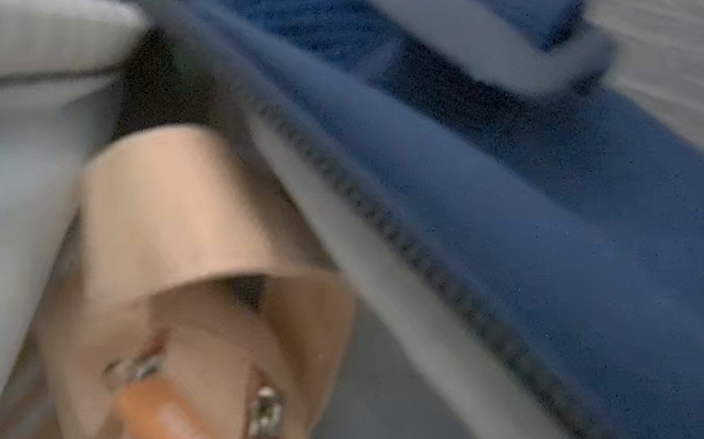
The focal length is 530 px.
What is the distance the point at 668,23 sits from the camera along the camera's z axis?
0.161 metres

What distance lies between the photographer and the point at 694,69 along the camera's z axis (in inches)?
6.22

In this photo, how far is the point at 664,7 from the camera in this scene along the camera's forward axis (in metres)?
0.161

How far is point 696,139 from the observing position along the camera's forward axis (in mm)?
157
